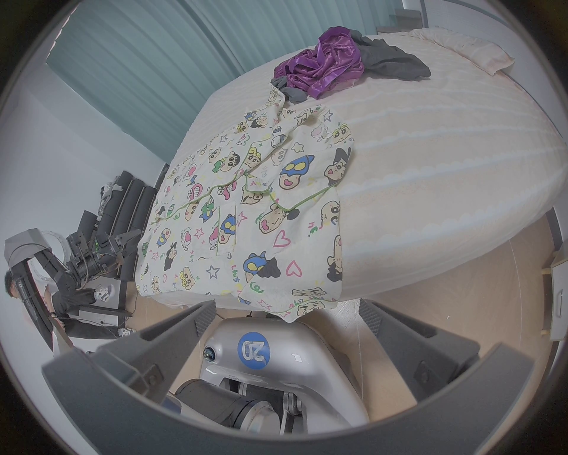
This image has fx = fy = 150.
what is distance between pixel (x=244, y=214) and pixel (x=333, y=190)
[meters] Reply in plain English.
The segment joining pixel (x=244, y=214) and pixel (x=333, y=190) has a length of 0.138 meters.
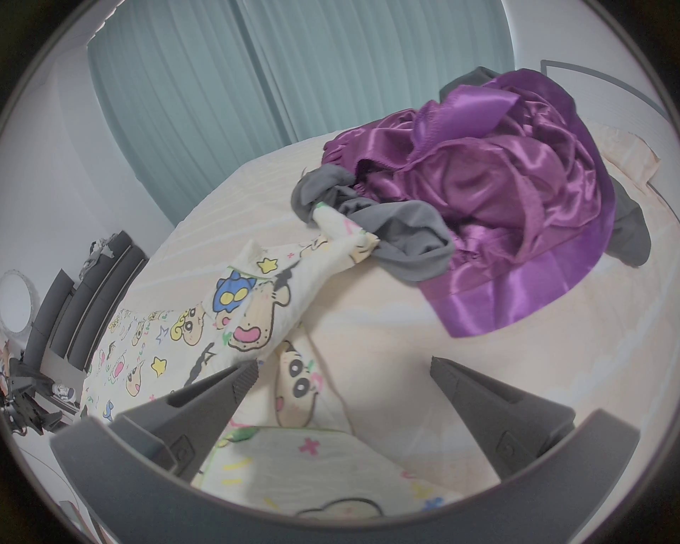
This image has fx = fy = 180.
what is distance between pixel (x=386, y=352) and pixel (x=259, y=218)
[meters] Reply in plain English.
The segment joining pixel (x=386, y=352) and pixel (x=259, y=218) has a length of 0.265 meters.
